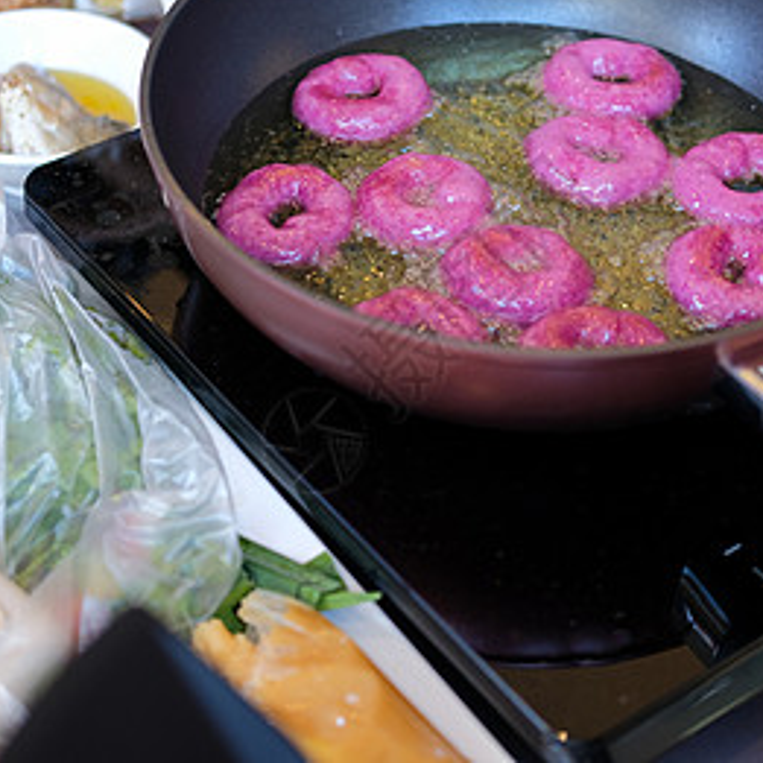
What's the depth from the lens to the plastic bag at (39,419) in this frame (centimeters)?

71.0cm

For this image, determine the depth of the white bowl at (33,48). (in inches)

35.8in

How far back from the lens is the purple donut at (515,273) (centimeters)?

72.8cm

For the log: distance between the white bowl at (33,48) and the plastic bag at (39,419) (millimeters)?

262mm

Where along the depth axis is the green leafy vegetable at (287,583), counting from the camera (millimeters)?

676mm

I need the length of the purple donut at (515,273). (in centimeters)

5.6cm

